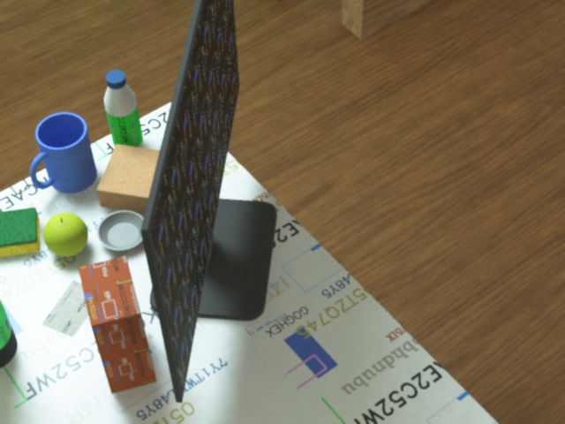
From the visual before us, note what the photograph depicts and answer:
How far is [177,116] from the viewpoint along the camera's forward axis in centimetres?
113.1

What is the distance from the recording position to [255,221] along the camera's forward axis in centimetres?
157.0

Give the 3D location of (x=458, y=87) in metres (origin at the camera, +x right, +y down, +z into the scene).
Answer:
(0.460, -0.326, 2.655)

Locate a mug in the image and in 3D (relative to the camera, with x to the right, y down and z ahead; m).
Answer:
(65, 162), at (-0.334, -0.077, 1.567)

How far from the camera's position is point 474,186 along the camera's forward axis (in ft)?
8.005

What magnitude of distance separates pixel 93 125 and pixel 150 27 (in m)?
0.391

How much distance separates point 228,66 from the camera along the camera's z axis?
4.938ft

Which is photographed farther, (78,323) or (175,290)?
(78,323)

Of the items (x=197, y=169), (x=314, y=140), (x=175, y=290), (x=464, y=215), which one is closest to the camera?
(x=175, y=290)

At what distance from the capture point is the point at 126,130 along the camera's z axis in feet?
5.334

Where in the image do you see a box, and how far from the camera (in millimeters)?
[117,323], 1275 millimeters

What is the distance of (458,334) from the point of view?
85.88 inches

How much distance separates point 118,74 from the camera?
61.81 inches

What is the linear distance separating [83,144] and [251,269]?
32.7 cm

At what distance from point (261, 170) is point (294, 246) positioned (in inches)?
37.37

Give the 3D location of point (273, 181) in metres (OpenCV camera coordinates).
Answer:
(-0.022, -0.074, 2.462)

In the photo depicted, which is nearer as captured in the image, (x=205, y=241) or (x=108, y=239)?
(x=205, y=241)

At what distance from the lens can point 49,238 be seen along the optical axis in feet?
4.944

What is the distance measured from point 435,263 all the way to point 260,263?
86.8 centimetres
